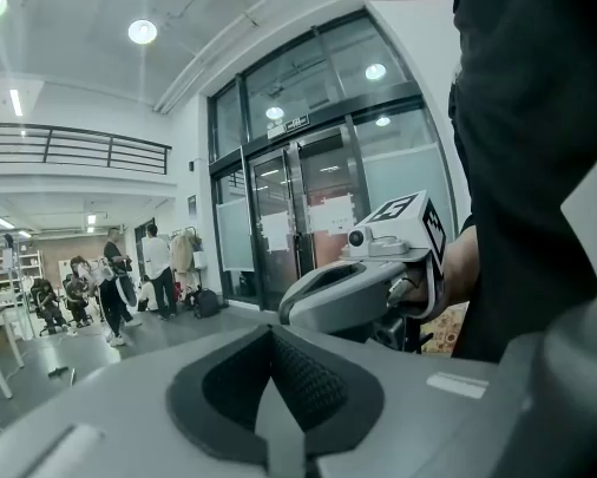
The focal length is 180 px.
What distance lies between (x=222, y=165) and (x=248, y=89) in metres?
1.41

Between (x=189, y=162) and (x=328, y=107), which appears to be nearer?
(x=328, y=107)

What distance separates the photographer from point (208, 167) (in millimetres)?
2708

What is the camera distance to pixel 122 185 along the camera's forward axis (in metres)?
2.04

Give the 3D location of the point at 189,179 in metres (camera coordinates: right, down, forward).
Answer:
(-1.880, -1.054, 2.678)

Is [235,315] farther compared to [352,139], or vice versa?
[235,315]

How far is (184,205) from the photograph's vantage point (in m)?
2.78

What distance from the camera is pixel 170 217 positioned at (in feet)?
10.05

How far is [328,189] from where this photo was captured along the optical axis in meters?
1.94

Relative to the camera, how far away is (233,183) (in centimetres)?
265.2

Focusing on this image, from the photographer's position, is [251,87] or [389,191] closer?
[389,191]

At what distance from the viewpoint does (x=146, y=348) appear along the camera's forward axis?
4.331 feet

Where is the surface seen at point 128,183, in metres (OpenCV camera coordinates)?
(-2.827, -0.967, 2.128)

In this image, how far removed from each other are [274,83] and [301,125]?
3.592ft

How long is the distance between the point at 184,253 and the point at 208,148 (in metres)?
1.90

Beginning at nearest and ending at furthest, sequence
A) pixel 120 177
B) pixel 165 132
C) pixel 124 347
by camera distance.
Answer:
pixel 124 347, pixel 120 177, pixel 165 132

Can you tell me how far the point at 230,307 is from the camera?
2.62 metres

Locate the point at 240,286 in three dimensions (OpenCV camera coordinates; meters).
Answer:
(-0.946, 0.783, 2.766)

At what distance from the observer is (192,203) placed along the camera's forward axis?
265.1 cm

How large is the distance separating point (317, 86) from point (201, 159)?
2115 millimetres

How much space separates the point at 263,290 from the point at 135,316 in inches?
88.57

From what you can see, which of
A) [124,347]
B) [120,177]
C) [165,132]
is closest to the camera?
[124,347]

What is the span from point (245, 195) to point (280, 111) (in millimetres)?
1292
